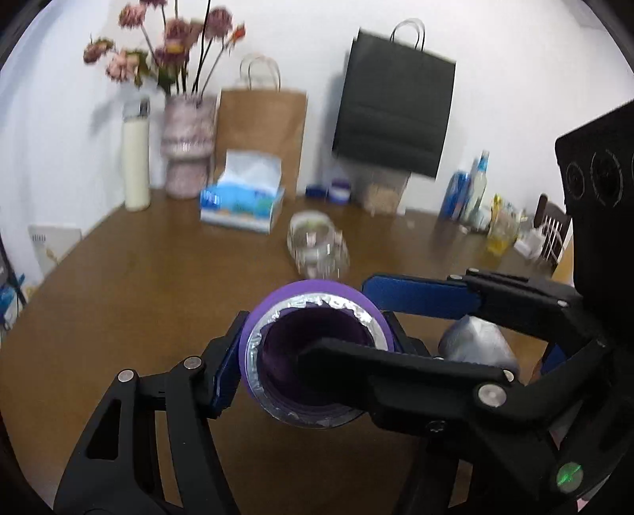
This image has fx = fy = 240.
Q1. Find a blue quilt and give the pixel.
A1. Not in the image

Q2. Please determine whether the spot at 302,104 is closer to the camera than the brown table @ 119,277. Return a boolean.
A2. False

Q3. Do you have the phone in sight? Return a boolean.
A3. False

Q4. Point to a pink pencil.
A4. Pink pencil not found

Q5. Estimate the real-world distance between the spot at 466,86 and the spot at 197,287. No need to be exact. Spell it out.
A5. Eighty-seven centimetres

